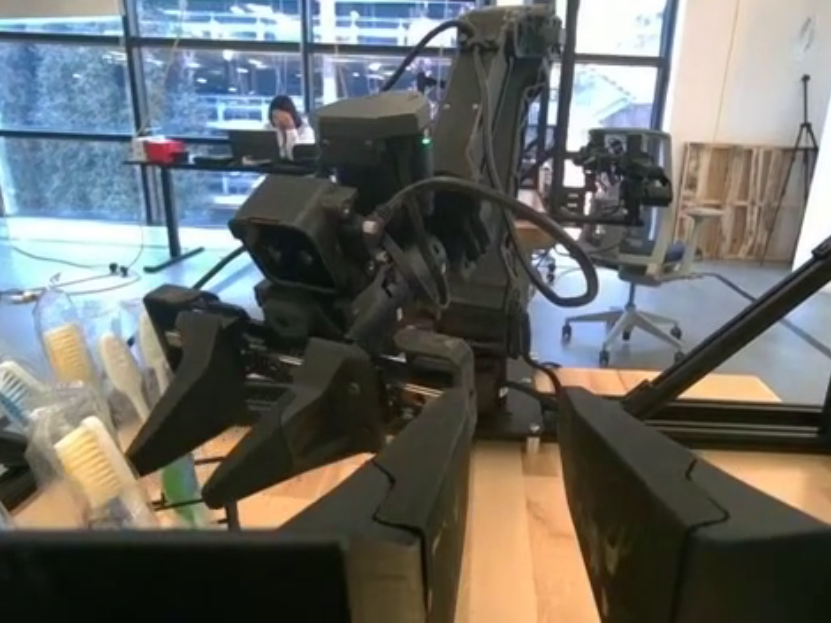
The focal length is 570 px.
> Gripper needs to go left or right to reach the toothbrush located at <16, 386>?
Left
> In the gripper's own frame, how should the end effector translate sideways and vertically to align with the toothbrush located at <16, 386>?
Left: 8.3 inches; down: 2.5 inches
